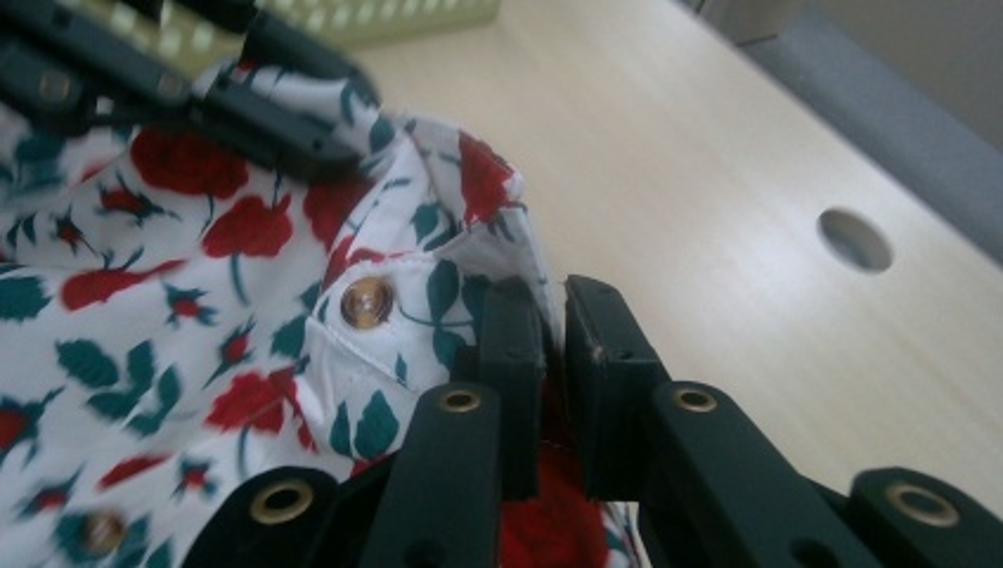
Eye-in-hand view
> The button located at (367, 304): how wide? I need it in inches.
0.6 inches
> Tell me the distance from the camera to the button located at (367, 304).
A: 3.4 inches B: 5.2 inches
B
